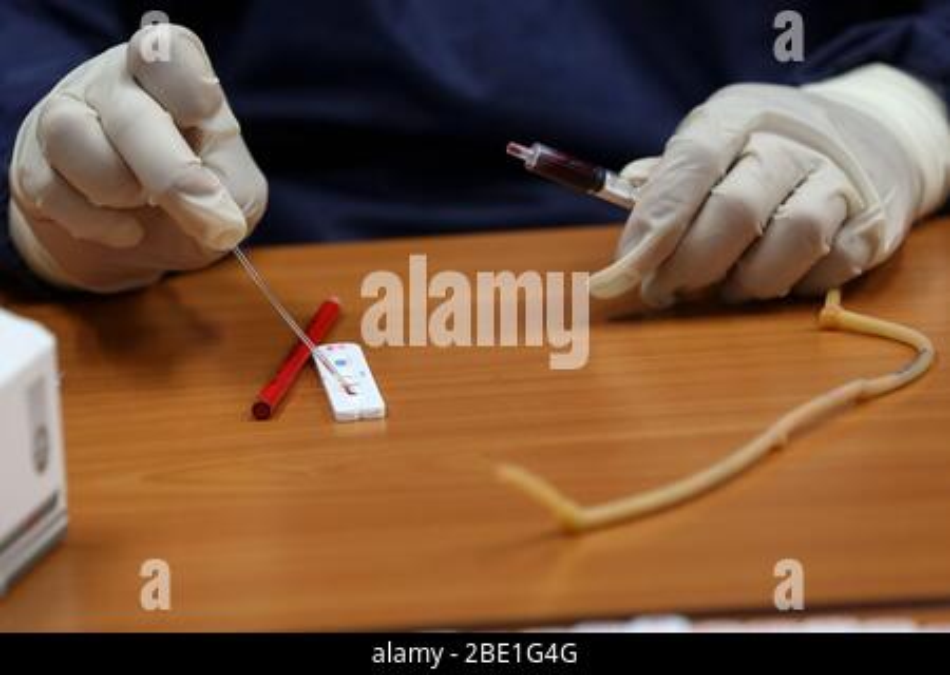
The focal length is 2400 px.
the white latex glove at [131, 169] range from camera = 1201 millimeters.
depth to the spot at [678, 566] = 1043 millimeters.
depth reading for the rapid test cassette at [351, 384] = 1201 millimeters.
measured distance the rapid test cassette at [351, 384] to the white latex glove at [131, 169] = 154 millimeters.
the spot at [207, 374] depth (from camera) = 1229 millimeters.
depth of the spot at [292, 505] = 1094 millimeters.
